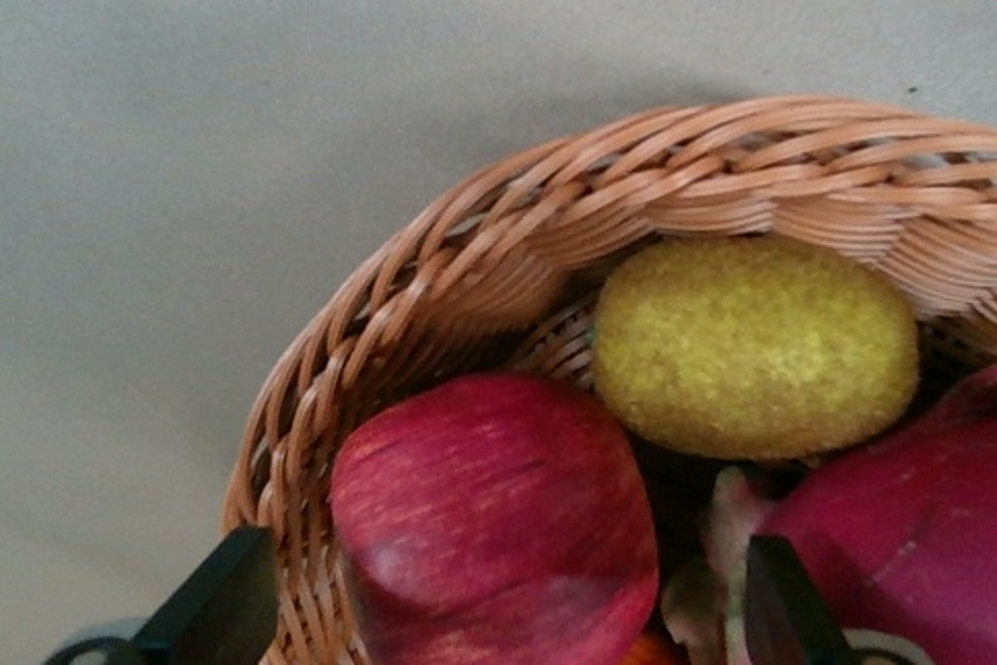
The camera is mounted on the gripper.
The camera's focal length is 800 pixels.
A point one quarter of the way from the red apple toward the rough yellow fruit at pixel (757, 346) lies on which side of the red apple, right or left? Right.
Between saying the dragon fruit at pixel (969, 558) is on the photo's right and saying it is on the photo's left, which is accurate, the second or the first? The first.
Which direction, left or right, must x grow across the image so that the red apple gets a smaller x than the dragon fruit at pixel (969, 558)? Right.
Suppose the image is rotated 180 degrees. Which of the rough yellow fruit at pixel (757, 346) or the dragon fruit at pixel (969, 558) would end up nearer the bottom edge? The rough yellow fruit.
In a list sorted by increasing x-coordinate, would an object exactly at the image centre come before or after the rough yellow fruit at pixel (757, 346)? Before.
